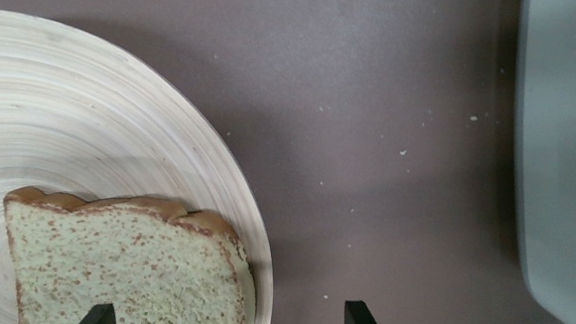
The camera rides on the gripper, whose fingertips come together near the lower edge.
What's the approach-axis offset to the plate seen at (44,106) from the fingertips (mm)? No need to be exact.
About 61 millimetres.

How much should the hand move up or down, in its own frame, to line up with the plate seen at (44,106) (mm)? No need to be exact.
87 millimetres up.

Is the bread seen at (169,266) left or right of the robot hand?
Left.

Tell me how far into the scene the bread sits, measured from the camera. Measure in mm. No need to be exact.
About 210 millimetres.

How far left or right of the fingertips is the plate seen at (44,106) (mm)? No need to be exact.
105 millimetres left.

